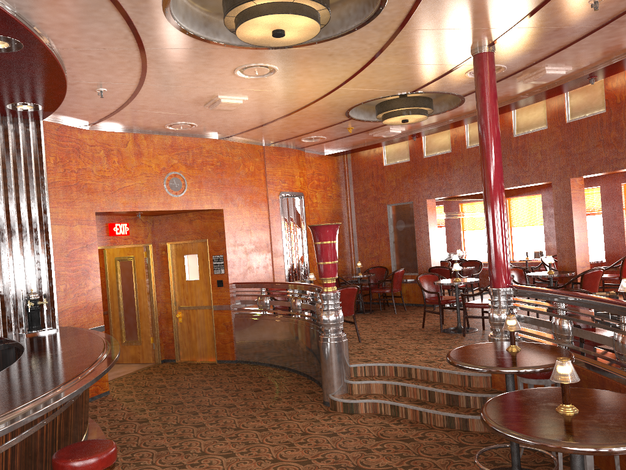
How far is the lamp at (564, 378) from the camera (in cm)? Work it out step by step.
Opposite edges: (560, 356), (572, 415)
Actual size: about 28.3 cm
Size in the image = sqrt((572 - 560)^2 + (415 - 356)^2) = 60 px
Focal length: about 540 px
Distance = focal length * actual size / size in the image = 540 * 28.3 / 60 = 254.7 cm
